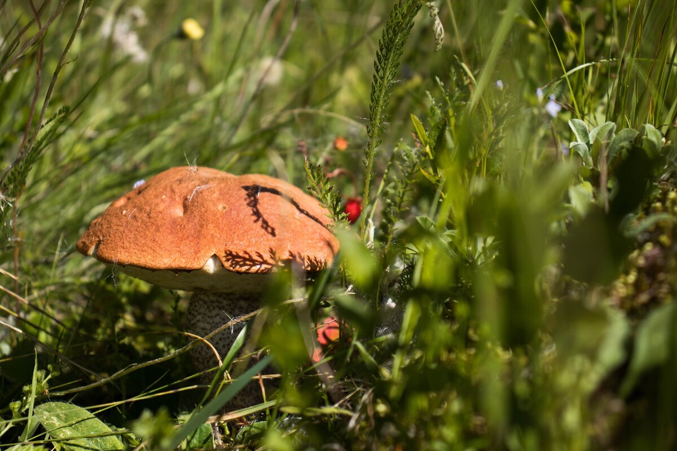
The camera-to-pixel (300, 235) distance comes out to 34.4 centimetres.
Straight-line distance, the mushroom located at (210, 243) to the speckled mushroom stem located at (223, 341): 6.8 centimetres.
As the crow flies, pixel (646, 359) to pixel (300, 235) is 15.7 centimetres.
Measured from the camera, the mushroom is 33.4 centimetres away.
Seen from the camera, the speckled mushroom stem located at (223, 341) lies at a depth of 38.1 centimetres.
